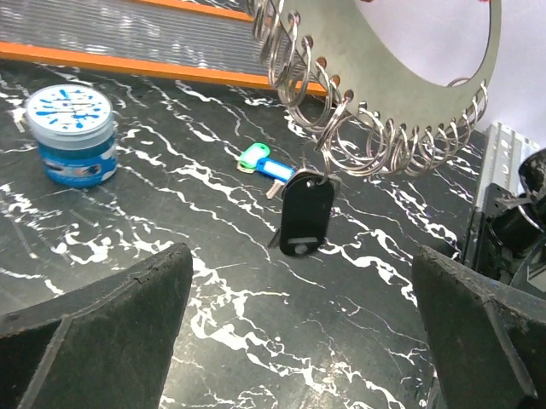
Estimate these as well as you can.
1. With 41 cm more along my pointing direction, would I still be short of the blue-headed key @ <259, 162>? Yes or no?
no
2. How far is the round blue tin @ <72, 132> beyond where the jaws currently end, along the gripper axis (centimetres)?
15.4 cm
3. How should I move, left or right, to get my gripper in line with the round blue tin @ <72, 132>?
left
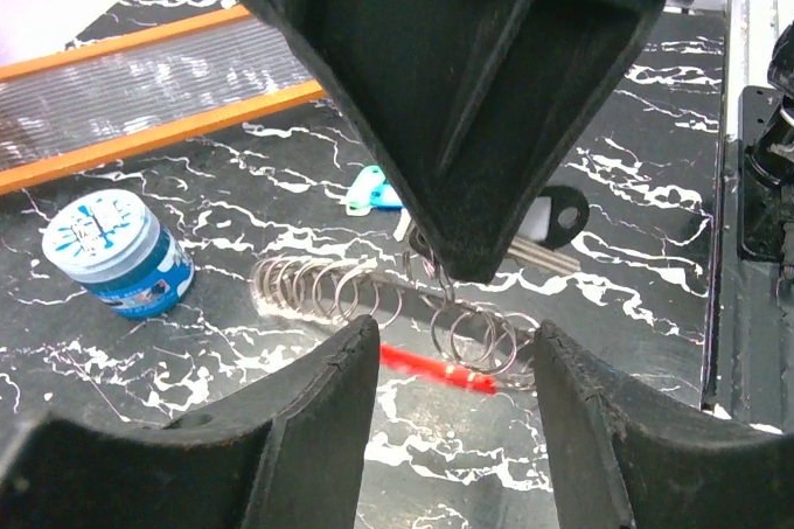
4. With 6 cm more along my pointing direction, would I still be short of the round blue tin @ <115, 252>? Yes or no?
yes
5. How should I move, left or right, to get my gripper in line with the round blue tin @ <115, 252>?
left
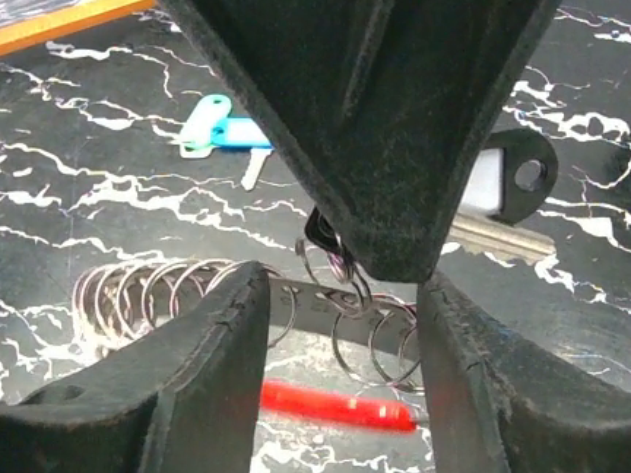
6. With 10 cm more along my pointing direction, would I still be short of the blue key @ <218, 126>? Yes or no?
yes
7. How should I move, left or right, to get my gripper in line with the blue key @ <218, 126>?
left
